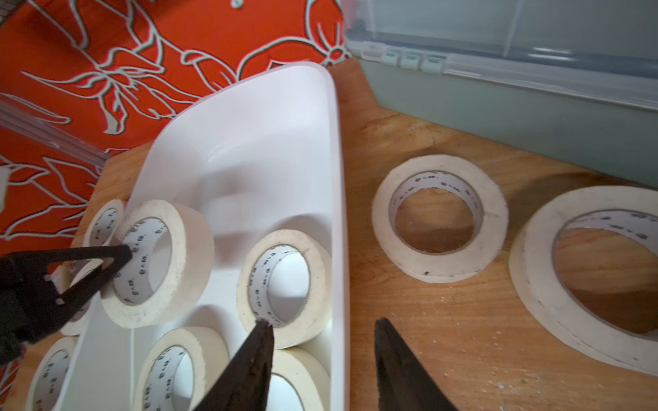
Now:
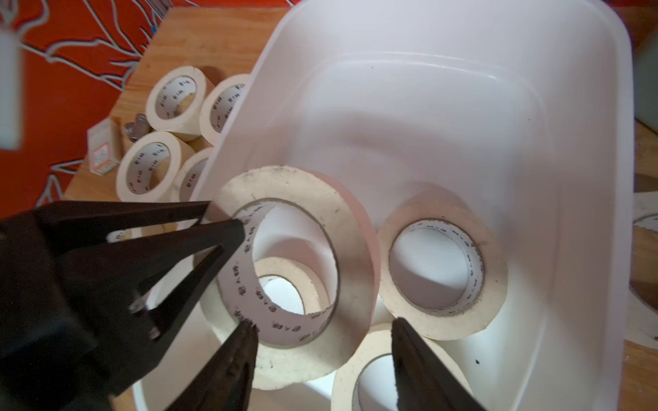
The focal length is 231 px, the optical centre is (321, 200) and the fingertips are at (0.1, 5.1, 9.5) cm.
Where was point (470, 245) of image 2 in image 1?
[301, 256]
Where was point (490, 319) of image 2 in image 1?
[321, 311]
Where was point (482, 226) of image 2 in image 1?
[305, 238]
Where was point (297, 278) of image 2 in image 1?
[188, 341]
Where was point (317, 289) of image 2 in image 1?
[204, 344]
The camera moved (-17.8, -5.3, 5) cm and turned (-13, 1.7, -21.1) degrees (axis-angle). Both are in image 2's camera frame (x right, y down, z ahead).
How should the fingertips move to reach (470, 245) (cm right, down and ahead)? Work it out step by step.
In image 1: (301, 256)
Lens distortion: small
Corrected for the turn = (301, 256) rotated by (13, -1.7, 21.1) degrees = (286, 192)
Parallax in x = 286 - 470 = -184 px
Pixels from centre = 286 - 321 = -35 px
Depth = (focal length * move right - pixels from centre * move ahead) / parallax = (231 * (-17.8) - (-35) * 5) / (-184) = (-4111.8 - (-175)) / (-184) = -3936.8 / (-184) = 21.4 cm
Right of the camera ~ 13.8 cm
Down from the camera ~ 3.9 cm
Offset = (right, down, depth) - fingertips = (13.8, 3.9, 21.4) - (0.1, 5.1, 9.5) = (13.7, -1.2, 11.9) cm
Between the fingers? no
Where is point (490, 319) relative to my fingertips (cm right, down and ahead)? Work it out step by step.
In image 1: (321, 311)
Lens distortion: small
Corrected for the turn = (321, 311) rotated by (13, -1.7, 21.1) degrees = (287, 245)
Parallax in x = 287 - 490 = -203 px
Pixels from centre = 287 - 321 = -34 px
Depth = (focal length * move right - pixels from centre * move ahead) / parallax = (231 * (-17.8) - (-34) * 5) / (-203) = (-4111.8 - (-170)) / (-203) = -3941.8 / (-203) = 19.4 cm
Right of the camera ~ 14.2 cm
Down from the camera ~ 9.4 cm
Offset = (right, down, depth) - fingertips = (14.2, 9.4, 19.4) - (0.1, 5.1, 9.5) = (14.1, 4.3, 9.9) cm
Between the fingers? no
